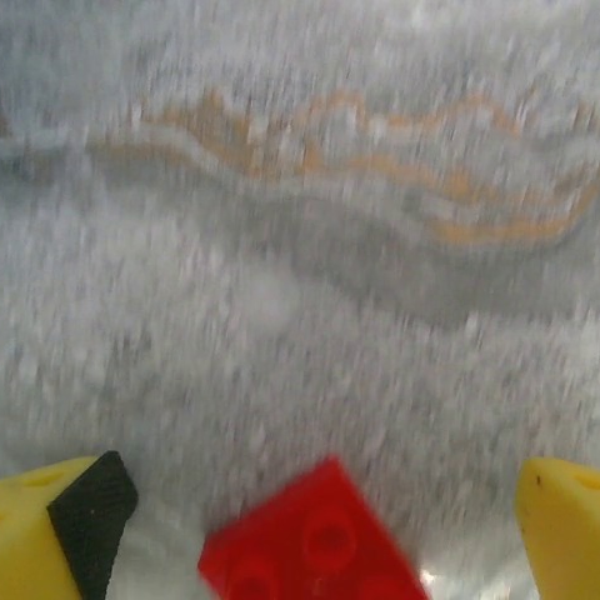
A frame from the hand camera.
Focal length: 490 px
fingers to the red lego at pixel (313, 543) how far
Give it in inches.

0.4 inches

